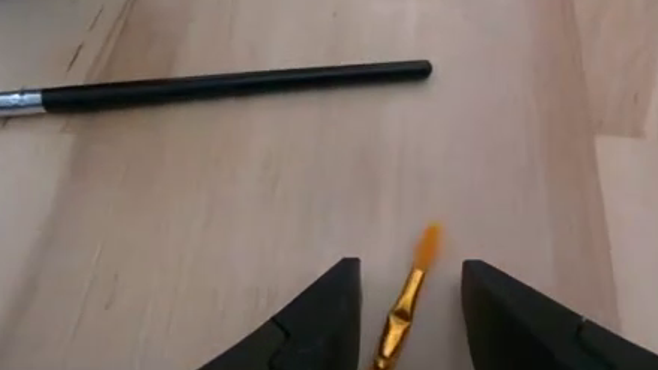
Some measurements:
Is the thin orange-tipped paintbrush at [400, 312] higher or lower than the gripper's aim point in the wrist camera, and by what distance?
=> Looks like 0.7 cm down.
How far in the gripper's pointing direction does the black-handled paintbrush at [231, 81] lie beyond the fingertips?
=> About 4.2 cm.
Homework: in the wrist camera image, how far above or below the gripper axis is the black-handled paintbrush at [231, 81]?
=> Looks like 4.0 cm up.
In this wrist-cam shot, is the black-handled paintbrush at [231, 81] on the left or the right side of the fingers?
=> Left for the black-handled paintbrush at [231, 81].
